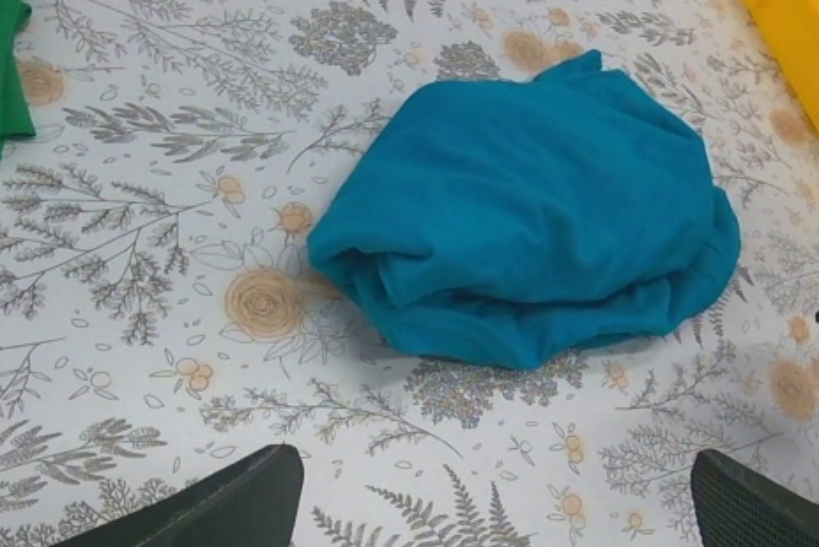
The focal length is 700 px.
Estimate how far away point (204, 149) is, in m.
0.373
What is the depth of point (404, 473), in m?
0.356
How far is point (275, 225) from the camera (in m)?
0.374
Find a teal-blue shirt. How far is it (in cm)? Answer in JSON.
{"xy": [520, 222], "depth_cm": 36.5}
